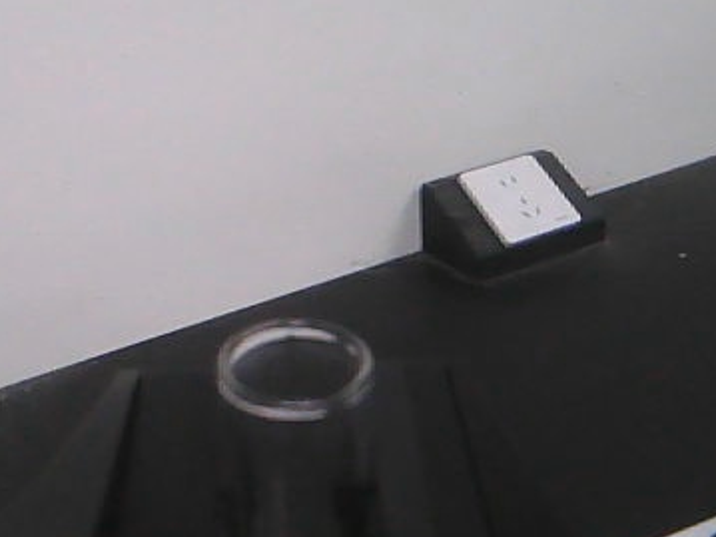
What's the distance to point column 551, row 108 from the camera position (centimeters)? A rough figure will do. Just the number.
96
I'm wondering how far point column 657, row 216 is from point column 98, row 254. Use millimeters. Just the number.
533
